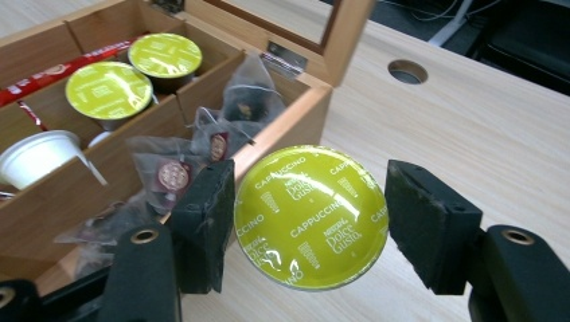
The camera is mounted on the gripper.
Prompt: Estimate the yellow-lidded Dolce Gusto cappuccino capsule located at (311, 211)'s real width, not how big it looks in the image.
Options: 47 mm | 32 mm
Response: 47 mm

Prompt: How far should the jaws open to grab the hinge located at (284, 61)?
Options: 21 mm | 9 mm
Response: 21 mm

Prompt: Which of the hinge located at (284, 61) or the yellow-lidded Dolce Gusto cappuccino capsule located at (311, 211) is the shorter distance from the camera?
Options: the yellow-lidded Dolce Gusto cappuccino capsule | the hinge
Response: the yellow-lidded Dolce Gusto cappuccino capsule

